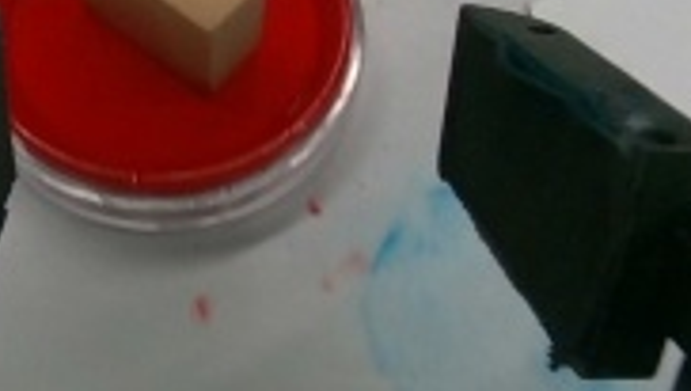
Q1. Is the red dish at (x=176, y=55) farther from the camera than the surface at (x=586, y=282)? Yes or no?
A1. Yes.

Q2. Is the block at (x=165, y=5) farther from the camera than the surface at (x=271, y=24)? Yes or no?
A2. No.

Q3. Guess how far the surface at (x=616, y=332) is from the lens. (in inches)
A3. 3.5 in.

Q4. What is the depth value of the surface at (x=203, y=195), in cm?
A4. 14.9 cm.

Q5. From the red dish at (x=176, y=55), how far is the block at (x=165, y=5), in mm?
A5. 13 mm.

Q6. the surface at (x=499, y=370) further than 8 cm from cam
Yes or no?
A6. Yes.

